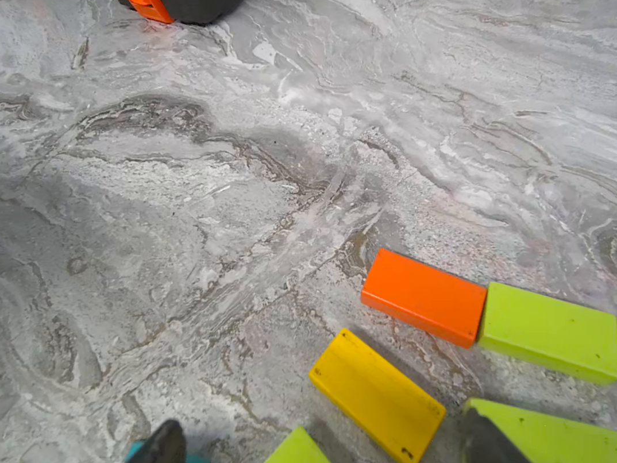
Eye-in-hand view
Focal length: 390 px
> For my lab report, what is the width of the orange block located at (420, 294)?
3.2cm
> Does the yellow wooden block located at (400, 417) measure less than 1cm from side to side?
no
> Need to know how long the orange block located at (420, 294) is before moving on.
6.1cm
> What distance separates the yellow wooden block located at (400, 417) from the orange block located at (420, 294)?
5.8cm
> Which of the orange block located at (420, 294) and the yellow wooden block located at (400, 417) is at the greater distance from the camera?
the orange block
